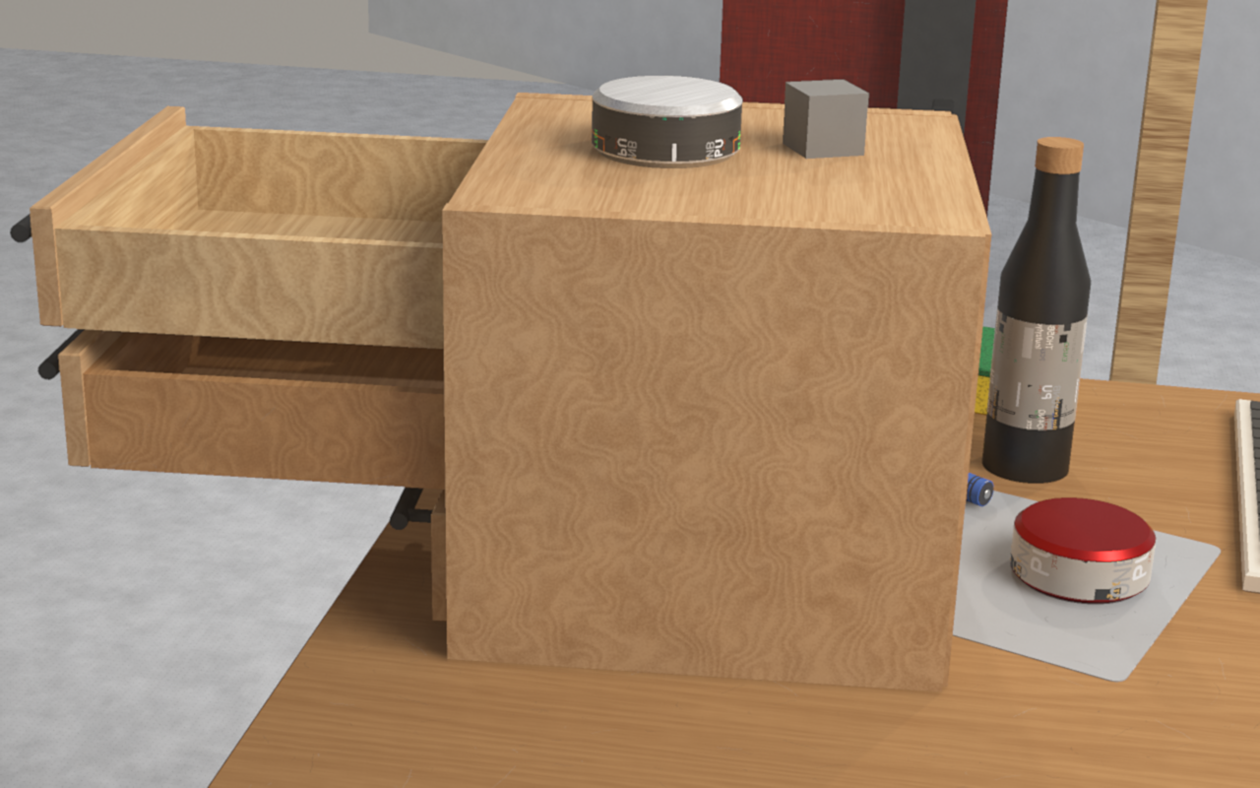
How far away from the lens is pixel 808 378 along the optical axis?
39.47 inches

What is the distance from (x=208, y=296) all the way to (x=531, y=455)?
192 millimetres

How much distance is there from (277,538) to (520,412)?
6.560ft

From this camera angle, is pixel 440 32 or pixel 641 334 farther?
pixel 440 32

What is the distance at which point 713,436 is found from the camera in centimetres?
101.9

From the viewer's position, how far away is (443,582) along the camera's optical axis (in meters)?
1.08

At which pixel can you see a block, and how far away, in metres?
[825,118], 1.097 metres

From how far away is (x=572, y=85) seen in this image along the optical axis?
232.13 inches

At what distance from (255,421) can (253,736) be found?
0.17 m

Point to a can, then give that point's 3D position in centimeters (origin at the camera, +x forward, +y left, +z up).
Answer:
(1082, 551), at (115.1, -26.8, -9.3)

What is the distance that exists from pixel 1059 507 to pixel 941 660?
0.20m

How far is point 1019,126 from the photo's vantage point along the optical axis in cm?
476.7

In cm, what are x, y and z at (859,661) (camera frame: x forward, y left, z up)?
(106.0, -12.5, -14.6)

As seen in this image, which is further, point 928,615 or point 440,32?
point 440,32

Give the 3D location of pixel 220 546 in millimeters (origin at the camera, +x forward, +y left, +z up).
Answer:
(2924, 616, -229)

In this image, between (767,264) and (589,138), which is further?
(589,138)

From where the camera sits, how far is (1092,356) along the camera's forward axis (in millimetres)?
3792

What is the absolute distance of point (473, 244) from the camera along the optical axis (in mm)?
992

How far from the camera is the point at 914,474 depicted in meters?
1.02
